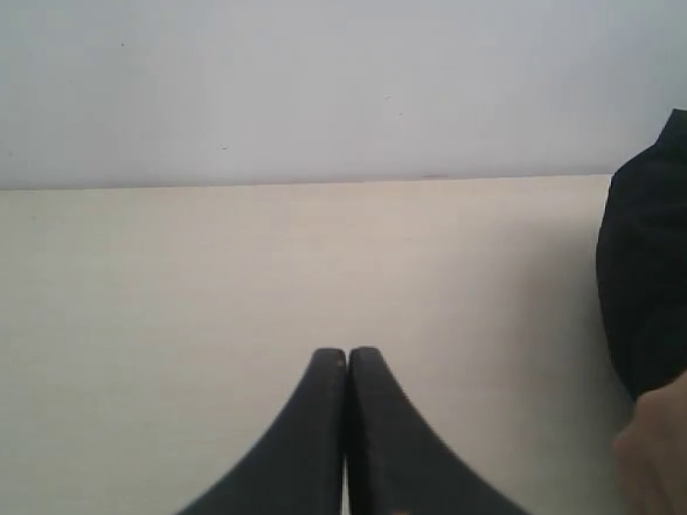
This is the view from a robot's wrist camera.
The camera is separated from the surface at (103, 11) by 53.6 centimeters.
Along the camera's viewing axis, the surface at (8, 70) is 55.9 centimeters out.
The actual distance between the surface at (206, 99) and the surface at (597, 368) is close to 43.9 centimeters.
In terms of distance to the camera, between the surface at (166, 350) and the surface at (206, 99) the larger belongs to the surface at (206, 99).
